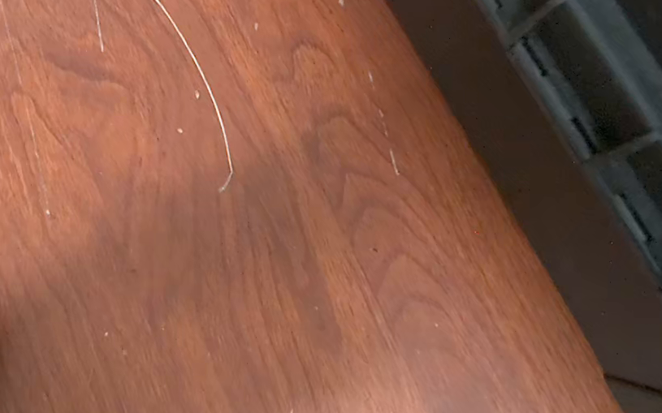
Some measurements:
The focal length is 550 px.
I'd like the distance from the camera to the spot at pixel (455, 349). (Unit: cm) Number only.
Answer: 22.0
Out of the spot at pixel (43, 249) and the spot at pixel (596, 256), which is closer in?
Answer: spot at pixel (596, 256)
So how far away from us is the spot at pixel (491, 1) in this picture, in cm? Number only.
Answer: 13.0
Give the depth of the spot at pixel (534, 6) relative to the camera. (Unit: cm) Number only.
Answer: 12.7
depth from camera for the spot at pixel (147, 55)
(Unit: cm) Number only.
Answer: 23.0
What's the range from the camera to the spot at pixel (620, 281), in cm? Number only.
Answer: 16.2
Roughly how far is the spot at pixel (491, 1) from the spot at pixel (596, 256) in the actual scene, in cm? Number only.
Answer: 8.0
